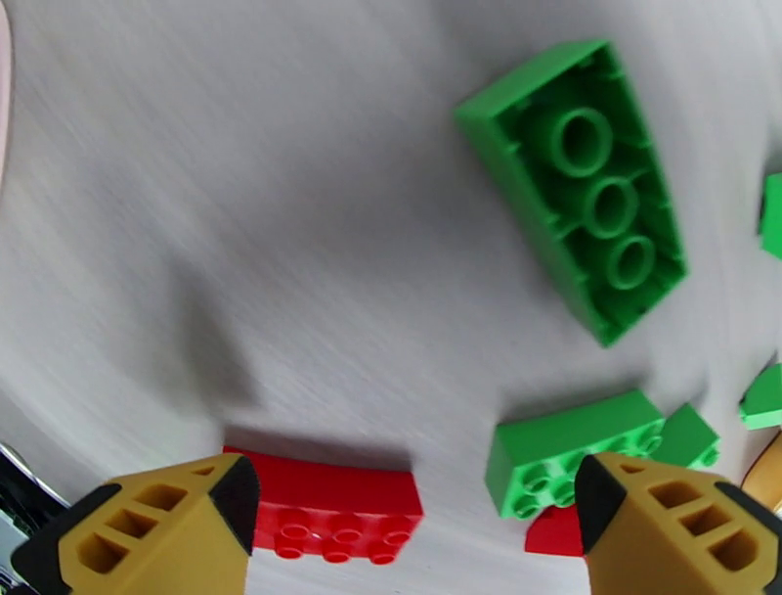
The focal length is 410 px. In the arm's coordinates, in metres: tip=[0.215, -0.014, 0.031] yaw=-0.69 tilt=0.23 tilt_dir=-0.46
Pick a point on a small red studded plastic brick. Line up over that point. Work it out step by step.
Small red studded plastic brick: at (327, 504)
Where the gripper would land: (388, 417)
Error right in the picture ≈ -0.020 m
Error up in the picture ≈ -0.021 m
Picture right, in the arm's axes = (cos(yaw), sin(yaw)) = (cos(-0.69), sin(-0.69)) = (0.771, -0.637)
Picture up, in the arm's axes = (-sin(yaw), cos(yaw)) = (0.637, 0.771)
Move = error right * picture right + error up * picture up = -0.020 * (0.771, -0.637) + (-0.021) * (0.637, 0.771) = (-0.029, -0.003) m
Goal = tip + move = (0.215, -0.014) + (-0.029, -0.003) = (0.186, -0.017) m
Length of the move = sqrt((-0.029)^2 + (-0.003)^2) = 0.029 m
Lined up already (within 0.02 m)? 0.029 >= 0.02, so no
